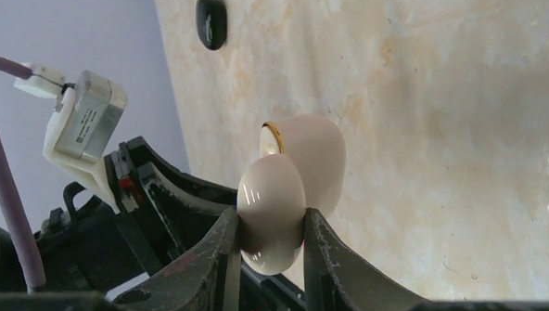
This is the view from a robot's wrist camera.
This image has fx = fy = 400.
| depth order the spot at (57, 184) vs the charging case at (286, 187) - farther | the spot at (57, 184) |
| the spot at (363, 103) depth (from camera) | 9.5 inches |
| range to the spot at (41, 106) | 28.0 inches |
